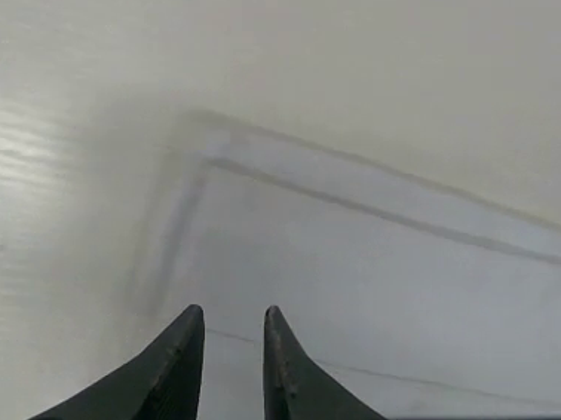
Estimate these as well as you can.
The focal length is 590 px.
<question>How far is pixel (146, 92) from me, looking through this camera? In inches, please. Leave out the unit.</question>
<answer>8.6</answer>
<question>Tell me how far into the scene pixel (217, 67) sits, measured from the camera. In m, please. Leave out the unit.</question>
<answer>0.225</answer>
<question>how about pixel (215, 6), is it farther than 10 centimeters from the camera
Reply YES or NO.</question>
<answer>YES</answer>
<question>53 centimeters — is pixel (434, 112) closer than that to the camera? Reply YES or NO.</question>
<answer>YES</answer>
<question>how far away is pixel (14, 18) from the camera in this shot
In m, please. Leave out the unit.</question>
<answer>0.204</answer>
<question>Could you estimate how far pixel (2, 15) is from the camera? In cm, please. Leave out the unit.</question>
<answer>20.2</answer>
